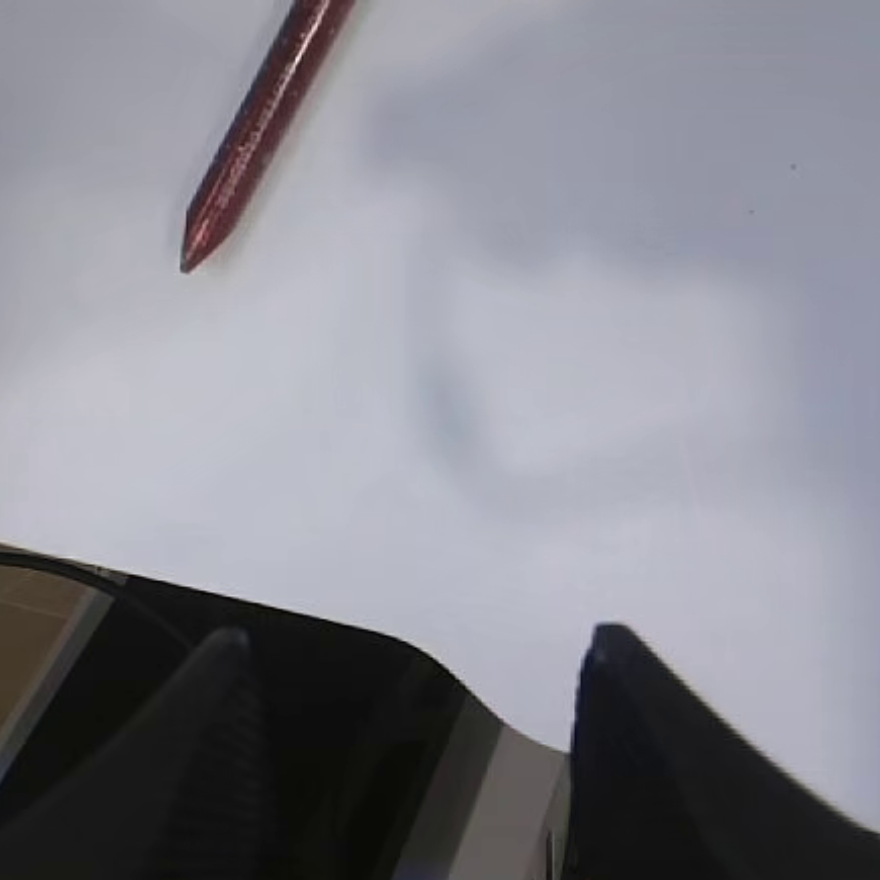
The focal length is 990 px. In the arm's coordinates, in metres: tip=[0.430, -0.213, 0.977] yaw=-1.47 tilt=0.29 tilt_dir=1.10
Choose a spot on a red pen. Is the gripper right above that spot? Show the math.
Red pen: at (306, 35)
Spot straight below the gripper: (548, 371)
Offset right in the picture ≈ -0.071 m
Offset up in the picture ≈ 0.093 m
Picture right, in the arm's axes = (cos(yaw), sin(yaw)) = (cos(-1.47), sin(-1.47)) = (0.101, -0.995)
Picture up, in the arm's axes = (-sin(yaw), cos(yaw)) = (0.995, 0.101)
Move = offset right × picture right + offset up × picture up = -0.071 × (0.101, -0.995) + 0.093 × (0.995, 0.101) = (0.085, 0.080) m
Target = tip + move = (0.430, -0.213) + (0.085, 0.080) = (0.515, -0.133) m
Length of the move = √(0.085² + 0.080²) = 0.117 m
Lined up (within 0.02 m)? 0.117 ≥ 0.02, so no
